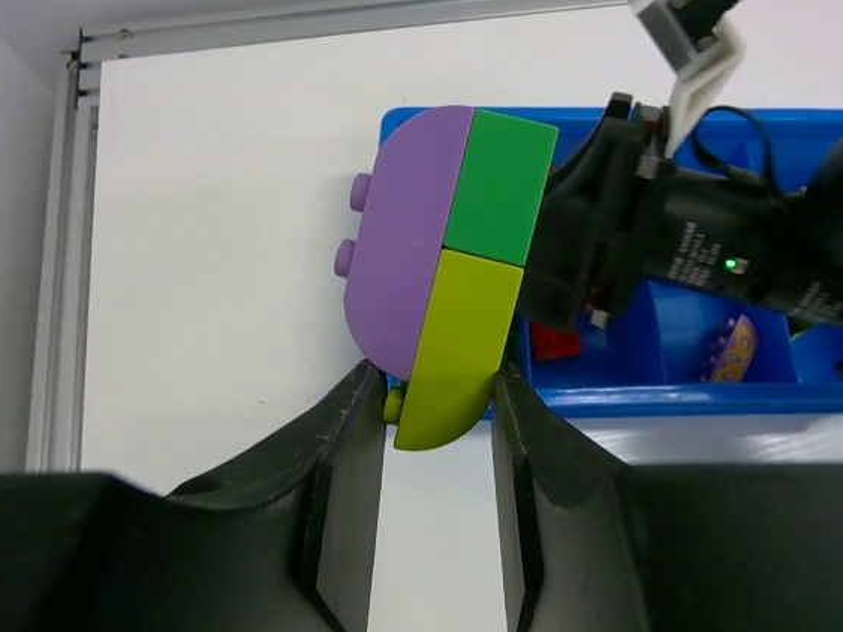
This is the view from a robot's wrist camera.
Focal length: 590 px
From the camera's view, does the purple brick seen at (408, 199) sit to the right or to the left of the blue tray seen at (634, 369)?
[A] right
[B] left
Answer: B
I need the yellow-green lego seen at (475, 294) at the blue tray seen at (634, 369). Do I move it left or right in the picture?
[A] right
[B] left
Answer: A
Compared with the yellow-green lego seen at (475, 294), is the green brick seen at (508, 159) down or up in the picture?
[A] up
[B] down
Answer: A
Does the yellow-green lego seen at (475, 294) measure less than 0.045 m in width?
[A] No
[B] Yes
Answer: B
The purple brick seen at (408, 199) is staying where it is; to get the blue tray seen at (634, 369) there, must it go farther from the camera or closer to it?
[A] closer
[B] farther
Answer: A
